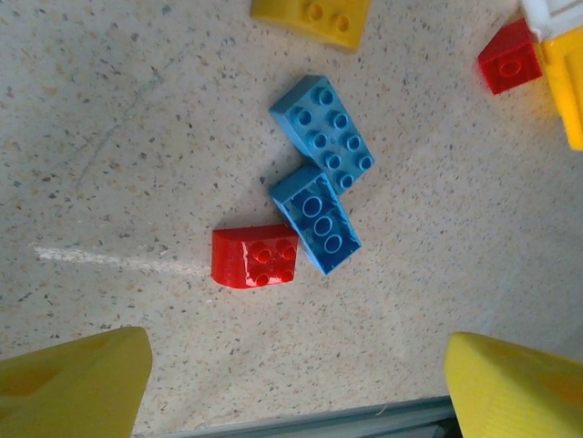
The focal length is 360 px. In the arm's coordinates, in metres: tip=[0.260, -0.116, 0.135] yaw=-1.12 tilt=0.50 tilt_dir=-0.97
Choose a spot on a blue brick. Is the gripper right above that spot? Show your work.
Blue brick: at (311, 113)
Where the gripper would land: (188, 202)
Gap right in the picture ~ 0.062 m
Gap up in the picture ~ 0.046 m
Picture right, in the arm's axes = (cos(yaw), sin(yaw)) = (cos(-1.12), sin(-1.12)) = (0.436, -0.900)
Picture up, in the arm's axes = (-sin(yaw), cos(yaw)) = (0.900, 0.436)
Move = gap right * picture right + gap up * picture up = 0.062 * (0.436, -0.900) + 0.046 * (0.900, 0.436) = (0.068, -0.036) m
Target = tip + move = (0.260, -0.116) + (0.068, -0.036) = (0.328, -0.152) m
Distance to move = sqrt(0.068**2 + (-0.036)**2) = 0.077 m
Lined up (within 0.02 m)? 0.077 >= 0.02, so no
